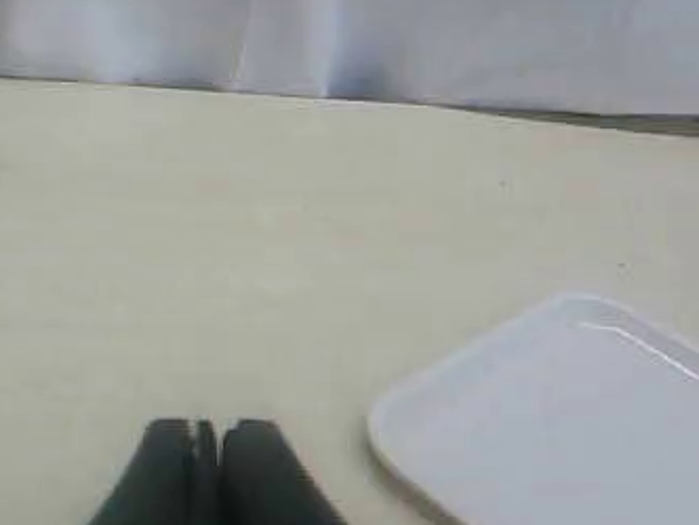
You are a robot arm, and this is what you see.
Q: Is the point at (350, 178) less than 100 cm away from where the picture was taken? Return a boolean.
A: True
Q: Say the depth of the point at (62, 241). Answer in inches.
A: 19.5 in.
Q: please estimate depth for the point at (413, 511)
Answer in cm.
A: 39.3 cm.
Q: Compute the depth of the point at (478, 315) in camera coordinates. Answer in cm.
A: 51.6 cm.
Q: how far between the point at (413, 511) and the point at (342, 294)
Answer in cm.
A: 14.1 cm.
